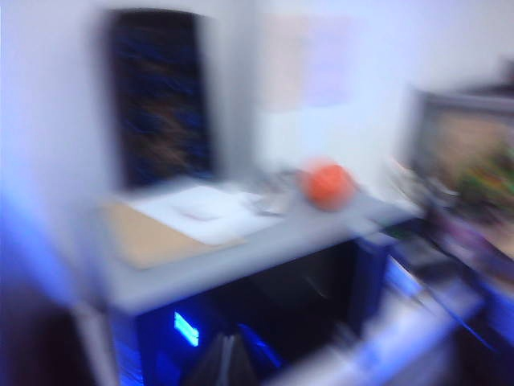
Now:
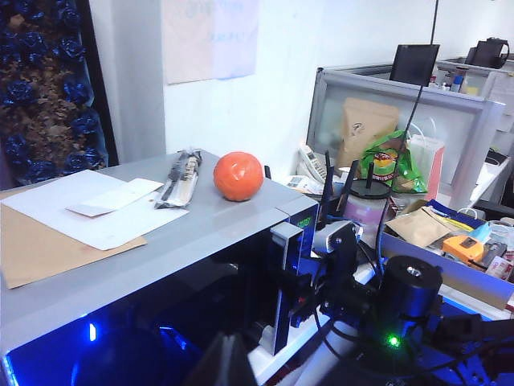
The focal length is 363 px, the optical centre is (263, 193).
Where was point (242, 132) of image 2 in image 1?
[336, 155]
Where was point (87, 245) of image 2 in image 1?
[197, 241]
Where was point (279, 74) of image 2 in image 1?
[374, 98]
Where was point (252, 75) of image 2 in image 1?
[347, 101]
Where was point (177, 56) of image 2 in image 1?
[276, 87]
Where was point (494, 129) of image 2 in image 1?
out of view
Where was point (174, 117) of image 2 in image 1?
[273, 141]
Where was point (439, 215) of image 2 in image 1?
out of view
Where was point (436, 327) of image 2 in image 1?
moved
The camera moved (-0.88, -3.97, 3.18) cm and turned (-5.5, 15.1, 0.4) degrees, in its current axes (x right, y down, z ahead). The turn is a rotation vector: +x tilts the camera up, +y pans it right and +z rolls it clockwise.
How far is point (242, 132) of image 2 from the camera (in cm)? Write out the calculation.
Same point in image 1: (336, 155)
Lens distortion: small
Without the rotation = (336, 155) rotated by (5.5, -15.1, -0.4) degrees = (239, 120)
Shift in y = 120 - 132 = -12 px
Pixels from centre = 120 - 193 = -73 px
Depth = (focal length × move down - pixels from centre × move ahead) / shift = (363 × (-3.97) - (-73) × 3.18) / (-12) = (-1441.11 - (-232.14)) / (-12) = -1208.97 / (-12) = 100.7 cm
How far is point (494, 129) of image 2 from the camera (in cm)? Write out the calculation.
Same point in image 1: out of view, so can't triangulate
Depth by eye ≈ 106.8 cm
